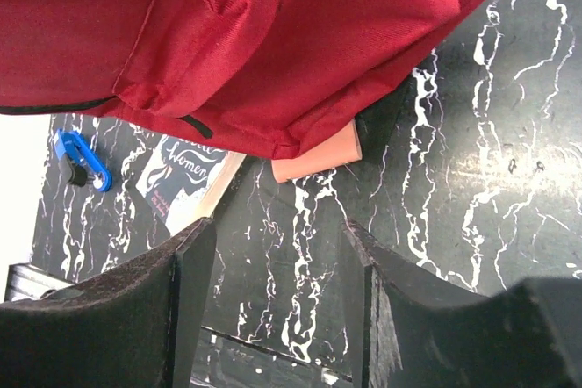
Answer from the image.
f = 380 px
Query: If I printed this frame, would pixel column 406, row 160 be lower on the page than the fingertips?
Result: No.
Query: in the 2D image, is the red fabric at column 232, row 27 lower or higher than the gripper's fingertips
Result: In the 2D image, the red fabric at column 232, row 27 appears higher than the gripper's fingertips.
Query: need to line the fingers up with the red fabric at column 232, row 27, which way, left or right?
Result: I'd say left.
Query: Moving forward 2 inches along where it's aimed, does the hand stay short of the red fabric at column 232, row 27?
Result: Yes
